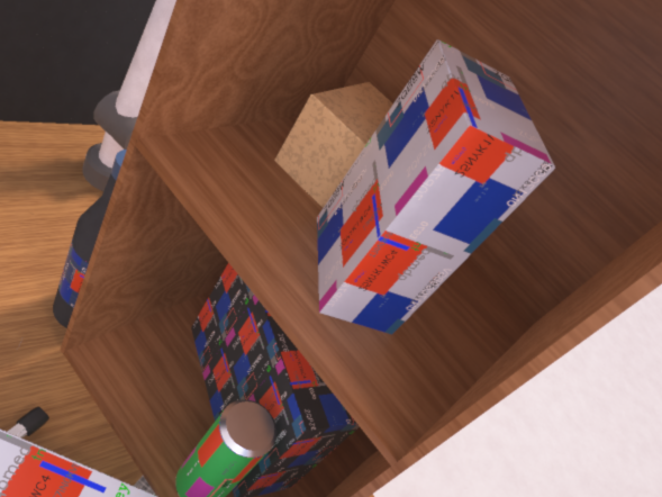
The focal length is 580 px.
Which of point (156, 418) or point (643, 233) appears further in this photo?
point (156, 418)

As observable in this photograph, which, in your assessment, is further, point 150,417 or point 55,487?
point 150,417

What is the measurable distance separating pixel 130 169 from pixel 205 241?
19.2 cm

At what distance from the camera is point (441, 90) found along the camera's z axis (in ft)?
1.091

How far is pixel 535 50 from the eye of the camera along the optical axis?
450 millimetres

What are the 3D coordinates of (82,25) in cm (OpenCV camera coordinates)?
(-31.5, -28.2, 72.9)

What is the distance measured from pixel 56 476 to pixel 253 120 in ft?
1.122

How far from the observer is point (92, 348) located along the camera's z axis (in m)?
0.621

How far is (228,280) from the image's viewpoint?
61.7cm

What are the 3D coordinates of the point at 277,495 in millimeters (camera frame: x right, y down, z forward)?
(-58, 262, 612)

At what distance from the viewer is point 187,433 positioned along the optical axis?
23.97 inches

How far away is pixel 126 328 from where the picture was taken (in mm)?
655

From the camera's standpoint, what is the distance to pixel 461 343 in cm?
44.7

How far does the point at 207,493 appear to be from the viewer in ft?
1.747

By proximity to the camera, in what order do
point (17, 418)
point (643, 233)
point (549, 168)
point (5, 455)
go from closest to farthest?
point (549, 168) → point (643, 233) → point (5, 455) → point (17, 418)

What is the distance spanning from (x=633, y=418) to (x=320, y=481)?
7.433 feet

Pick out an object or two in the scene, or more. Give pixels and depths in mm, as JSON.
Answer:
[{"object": "can", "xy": [226, 454], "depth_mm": 487}, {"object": "box", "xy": [332, 137], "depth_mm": 446}, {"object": "plug", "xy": [29, 423], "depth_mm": 536}]

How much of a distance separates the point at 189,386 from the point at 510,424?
66.70 inches
